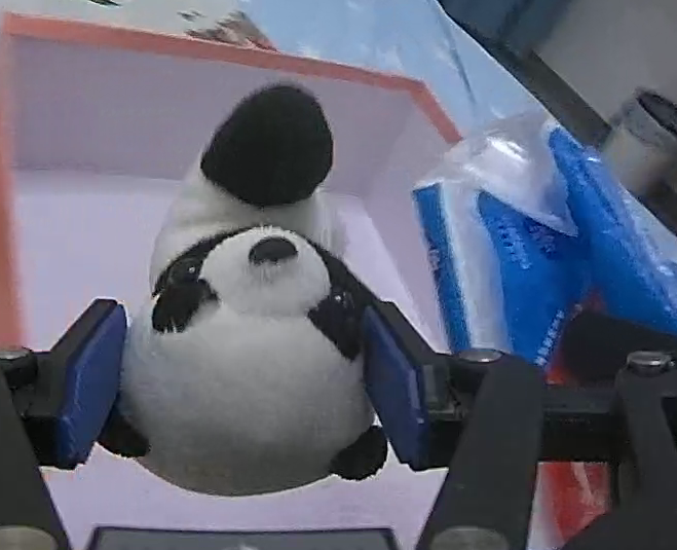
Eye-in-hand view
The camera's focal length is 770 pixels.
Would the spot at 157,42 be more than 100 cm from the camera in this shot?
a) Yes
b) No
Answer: b)
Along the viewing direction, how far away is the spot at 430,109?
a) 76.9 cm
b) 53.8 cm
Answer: b)
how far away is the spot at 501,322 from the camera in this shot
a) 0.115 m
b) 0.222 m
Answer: b)
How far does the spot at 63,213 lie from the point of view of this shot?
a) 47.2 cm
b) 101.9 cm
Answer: a)
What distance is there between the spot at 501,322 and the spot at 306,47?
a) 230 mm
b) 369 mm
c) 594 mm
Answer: c)
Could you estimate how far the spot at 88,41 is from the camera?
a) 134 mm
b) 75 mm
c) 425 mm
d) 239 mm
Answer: c)
